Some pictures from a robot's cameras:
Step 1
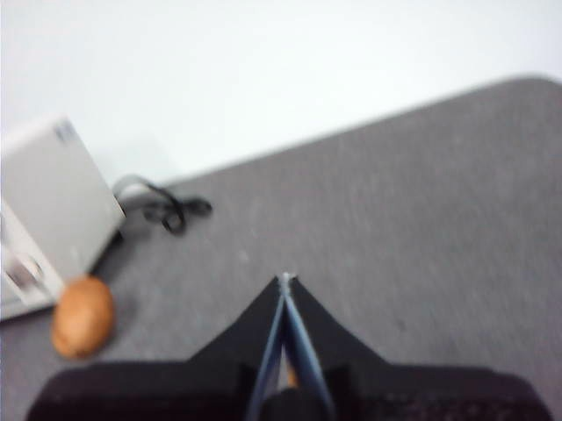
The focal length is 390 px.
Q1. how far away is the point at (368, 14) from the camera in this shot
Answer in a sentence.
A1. It's roughly 67.5 centimeters from the lens.

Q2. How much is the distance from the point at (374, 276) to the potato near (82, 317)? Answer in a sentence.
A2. The distance is about 29.5 centimeters.

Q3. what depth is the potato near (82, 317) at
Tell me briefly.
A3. 40.1 centimeters from the camera.

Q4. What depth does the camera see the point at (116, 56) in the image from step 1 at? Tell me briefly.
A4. 70.5 centimeters, roughly.

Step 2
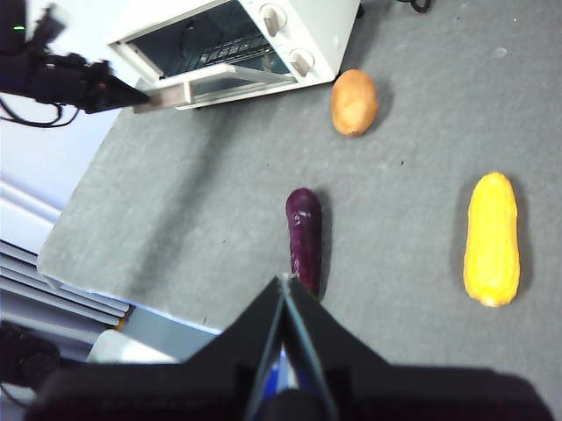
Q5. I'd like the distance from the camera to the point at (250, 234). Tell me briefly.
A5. 56.1 centimeters from the camera.

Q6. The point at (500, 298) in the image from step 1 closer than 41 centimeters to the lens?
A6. Yes

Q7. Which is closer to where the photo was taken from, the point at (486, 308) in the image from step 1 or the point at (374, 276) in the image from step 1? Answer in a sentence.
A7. The point at (486, 308) in the image from step 1 is closer.

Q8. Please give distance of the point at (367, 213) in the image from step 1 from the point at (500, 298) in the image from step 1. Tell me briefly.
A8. Estimated: 19.5 centimeters.

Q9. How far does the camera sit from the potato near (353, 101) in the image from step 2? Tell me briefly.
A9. 50.2 centimeters from the camera.

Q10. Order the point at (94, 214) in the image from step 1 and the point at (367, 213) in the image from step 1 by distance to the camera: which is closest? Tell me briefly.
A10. the point at (367, 213) in the image from step 1

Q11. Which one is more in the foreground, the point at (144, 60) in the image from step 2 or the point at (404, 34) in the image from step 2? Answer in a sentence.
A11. That would be the point at (404, 34) in the image from step 2.

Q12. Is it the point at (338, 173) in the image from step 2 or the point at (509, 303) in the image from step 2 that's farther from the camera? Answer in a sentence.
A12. The farther one is the point at (338, 173) in the image from step 2.

